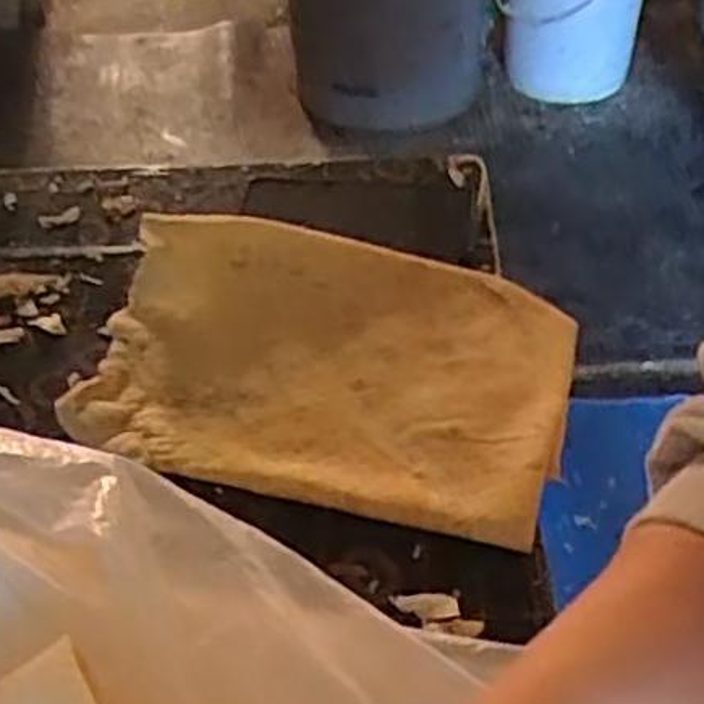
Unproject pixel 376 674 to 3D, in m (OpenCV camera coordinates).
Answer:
(0.009, 0.119, 0.390)

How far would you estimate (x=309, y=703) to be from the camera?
378mm

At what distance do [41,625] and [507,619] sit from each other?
0.22m

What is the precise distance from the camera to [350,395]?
594 millimetres

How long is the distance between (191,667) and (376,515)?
0.18 m

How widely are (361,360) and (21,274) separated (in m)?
0.23

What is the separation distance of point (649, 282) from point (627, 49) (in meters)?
0.57

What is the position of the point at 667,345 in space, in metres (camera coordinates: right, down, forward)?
(0.603, -0.012, 2.039)

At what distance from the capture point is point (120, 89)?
95.64 inches

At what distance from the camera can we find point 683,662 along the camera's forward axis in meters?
0.32

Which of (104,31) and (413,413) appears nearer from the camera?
(413,413)

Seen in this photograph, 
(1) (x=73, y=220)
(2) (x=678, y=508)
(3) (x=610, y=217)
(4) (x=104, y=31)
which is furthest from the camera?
(4) (x=104, y=31)

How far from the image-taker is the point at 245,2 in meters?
2.58

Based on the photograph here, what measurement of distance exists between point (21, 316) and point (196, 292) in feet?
0.37

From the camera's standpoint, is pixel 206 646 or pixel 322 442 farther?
pixel 322 442

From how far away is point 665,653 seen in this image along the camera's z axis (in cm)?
31.9

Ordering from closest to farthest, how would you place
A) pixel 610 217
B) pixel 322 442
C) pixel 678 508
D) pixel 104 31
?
pixel 678 508 < pixel 322 442 < pixel 610 217 < pixel 104 31

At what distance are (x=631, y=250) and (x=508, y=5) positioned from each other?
53.1 cm

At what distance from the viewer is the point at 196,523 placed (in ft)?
1.35

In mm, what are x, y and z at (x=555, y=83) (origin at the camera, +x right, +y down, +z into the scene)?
(427, -563, 2241)

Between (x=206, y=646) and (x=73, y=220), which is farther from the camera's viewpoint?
(x=73, y=220)

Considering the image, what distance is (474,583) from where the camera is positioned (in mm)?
510

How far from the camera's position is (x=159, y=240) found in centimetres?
66.6
